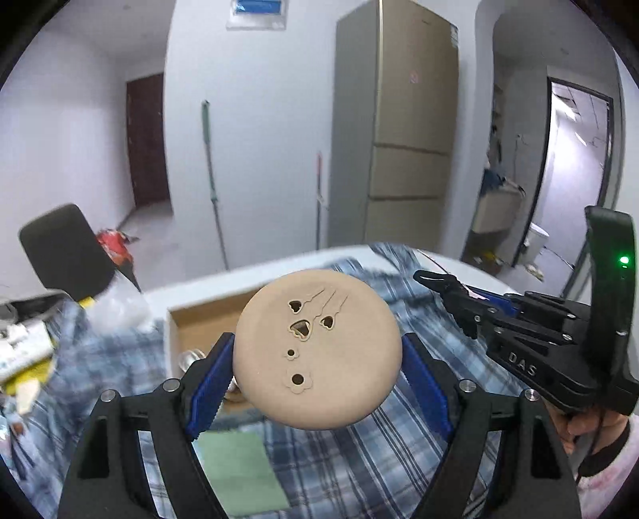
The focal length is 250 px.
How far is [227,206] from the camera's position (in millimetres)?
1293

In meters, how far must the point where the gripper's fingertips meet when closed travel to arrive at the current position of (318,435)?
0.169

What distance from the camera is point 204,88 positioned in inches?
35.51

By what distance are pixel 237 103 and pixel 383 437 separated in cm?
141.2

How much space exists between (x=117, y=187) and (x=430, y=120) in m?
3.635

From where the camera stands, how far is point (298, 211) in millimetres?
1479

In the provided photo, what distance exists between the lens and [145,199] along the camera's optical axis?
10.163ft

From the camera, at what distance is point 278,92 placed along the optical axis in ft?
3.479

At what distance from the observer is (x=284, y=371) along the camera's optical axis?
0.314ft

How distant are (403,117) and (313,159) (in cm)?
61.1

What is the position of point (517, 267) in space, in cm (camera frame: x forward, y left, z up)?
(208.4, -222.1, 2.6)

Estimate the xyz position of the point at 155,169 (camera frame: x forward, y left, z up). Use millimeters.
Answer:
(2933, 2526, 1543)

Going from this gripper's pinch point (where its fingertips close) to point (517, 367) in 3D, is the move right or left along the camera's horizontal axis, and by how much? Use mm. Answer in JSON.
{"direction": "right", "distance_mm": 105}

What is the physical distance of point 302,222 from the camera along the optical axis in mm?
1527

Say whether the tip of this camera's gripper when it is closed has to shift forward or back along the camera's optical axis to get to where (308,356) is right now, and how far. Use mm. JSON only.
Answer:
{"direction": "back", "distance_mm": 30}

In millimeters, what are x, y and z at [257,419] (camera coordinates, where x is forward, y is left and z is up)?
(231, 68, -167)

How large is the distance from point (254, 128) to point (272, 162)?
0.228 meters

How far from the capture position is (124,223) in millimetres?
2617

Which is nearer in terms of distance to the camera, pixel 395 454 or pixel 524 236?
pixel 395 454

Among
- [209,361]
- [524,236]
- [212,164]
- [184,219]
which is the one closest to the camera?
[209,361]

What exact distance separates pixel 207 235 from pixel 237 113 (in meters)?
0.717

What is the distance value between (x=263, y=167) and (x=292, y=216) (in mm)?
358

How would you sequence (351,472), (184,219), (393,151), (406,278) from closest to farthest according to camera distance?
(351,472) → (406,278) → (393,151) → (184,219)

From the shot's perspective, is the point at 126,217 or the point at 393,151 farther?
the point at 126,217

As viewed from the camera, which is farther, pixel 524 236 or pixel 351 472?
pixel 524 236

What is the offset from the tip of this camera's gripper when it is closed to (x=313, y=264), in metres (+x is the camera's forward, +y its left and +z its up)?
(0.398, 0.012, 0.047)

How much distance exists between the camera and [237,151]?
1157 millimetres
